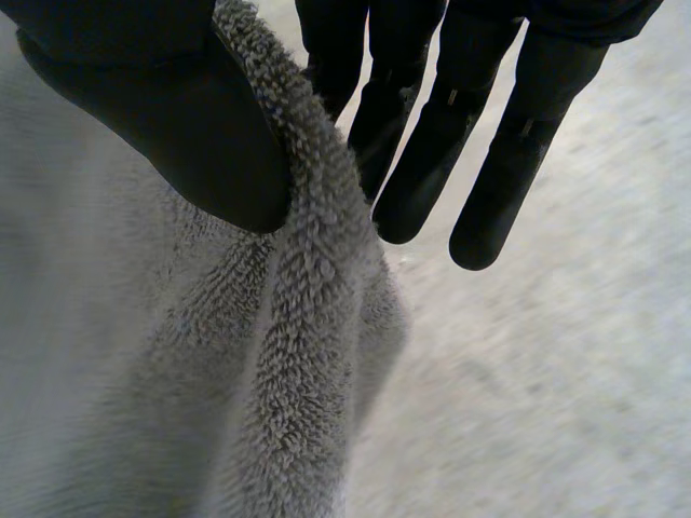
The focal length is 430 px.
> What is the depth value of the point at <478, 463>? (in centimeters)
50.9 cm
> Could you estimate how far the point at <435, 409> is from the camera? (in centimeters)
52.3 cm
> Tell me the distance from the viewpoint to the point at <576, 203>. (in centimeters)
54.4 cm
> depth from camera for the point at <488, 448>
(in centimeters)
51.2 cm
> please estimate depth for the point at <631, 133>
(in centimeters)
54.8 cm
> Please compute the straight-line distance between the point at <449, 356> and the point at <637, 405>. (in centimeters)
23.2 cm
